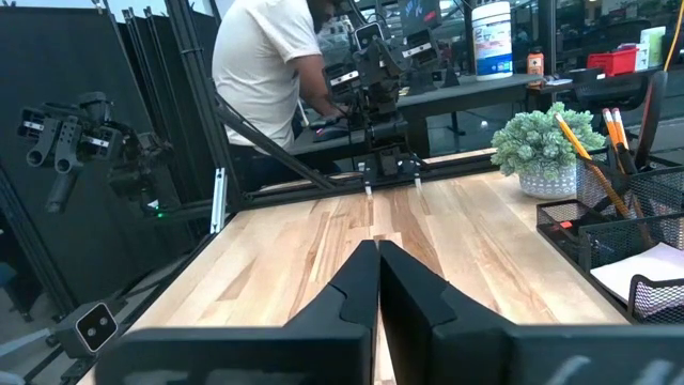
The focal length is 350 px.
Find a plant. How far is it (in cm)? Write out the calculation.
Pixel: (535, 150)
Endpoints: (523, 113), (562, 166)
Apparent size = sqrt((562 - 523)^2 + (166 - 113)^2) = 66 px
Physical size: about 10.0 cm
Distance = focal length * physical size / apparent size = 350 * 10.0 / 66 = 53.0 cm
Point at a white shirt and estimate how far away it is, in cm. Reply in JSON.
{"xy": [267, 35], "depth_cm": 101.0}
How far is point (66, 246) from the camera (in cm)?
186.5
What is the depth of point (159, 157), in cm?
87.8
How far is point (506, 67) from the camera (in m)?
1.07
